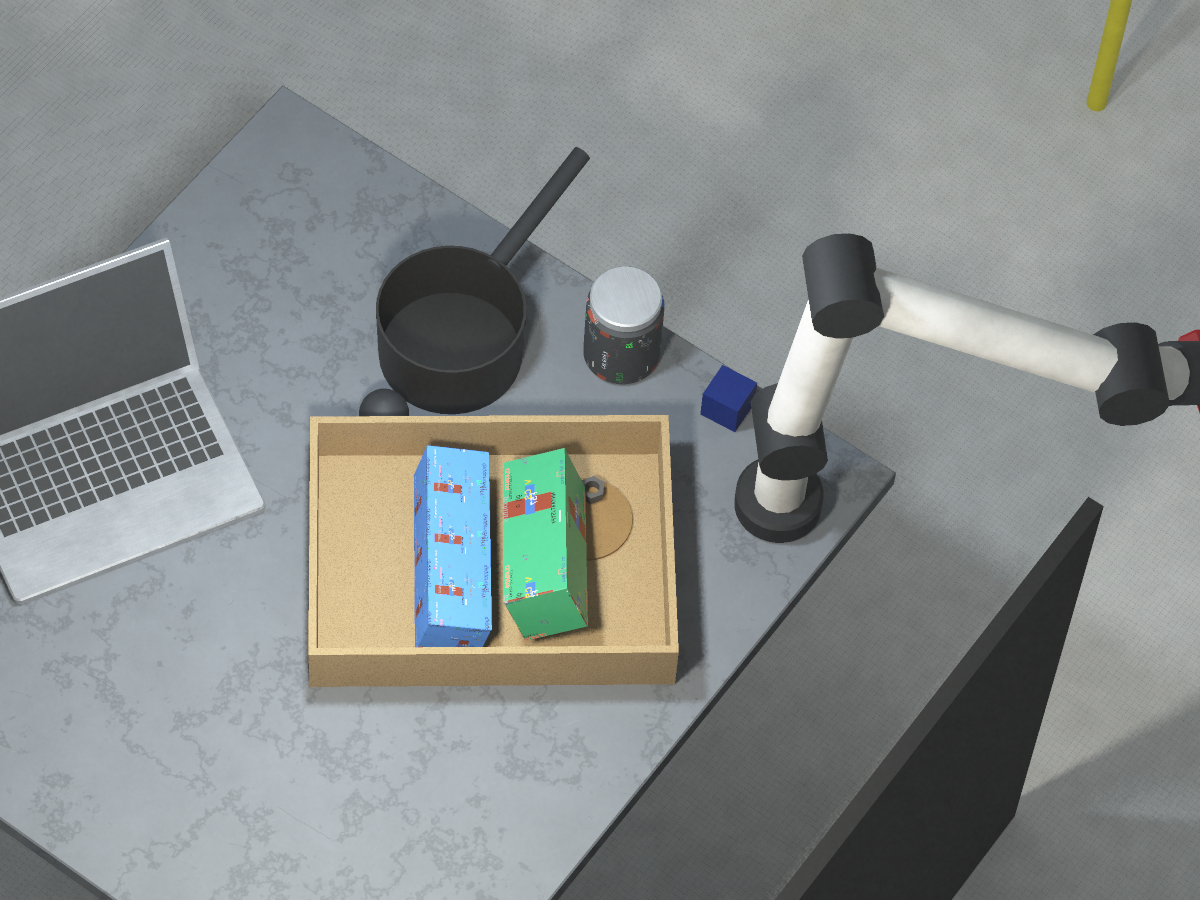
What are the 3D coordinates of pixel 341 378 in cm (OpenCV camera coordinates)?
(-29.5, -8.2, 478.3)

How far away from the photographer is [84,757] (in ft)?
14.850

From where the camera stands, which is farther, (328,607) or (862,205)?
(862,205)

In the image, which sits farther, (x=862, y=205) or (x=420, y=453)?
(x=862, y=205)

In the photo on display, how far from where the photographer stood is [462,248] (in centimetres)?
476.6

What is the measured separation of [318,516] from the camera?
15.349ft

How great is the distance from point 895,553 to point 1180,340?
38.09 inches

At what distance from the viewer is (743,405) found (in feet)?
15.549

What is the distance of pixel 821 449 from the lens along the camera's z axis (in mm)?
4540

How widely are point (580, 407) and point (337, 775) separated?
21.21 inches

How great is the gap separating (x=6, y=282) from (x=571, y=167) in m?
1.070

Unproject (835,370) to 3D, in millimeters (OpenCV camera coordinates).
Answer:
(249, -84, 4429)

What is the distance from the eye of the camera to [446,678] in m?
4.572

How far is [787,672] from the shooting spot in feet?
17.389

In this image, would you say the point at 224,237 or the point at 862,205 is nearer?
the point at 224,237

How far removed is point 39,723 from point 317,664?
1.015 feet

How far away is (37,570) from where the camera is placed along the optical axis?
4627mm
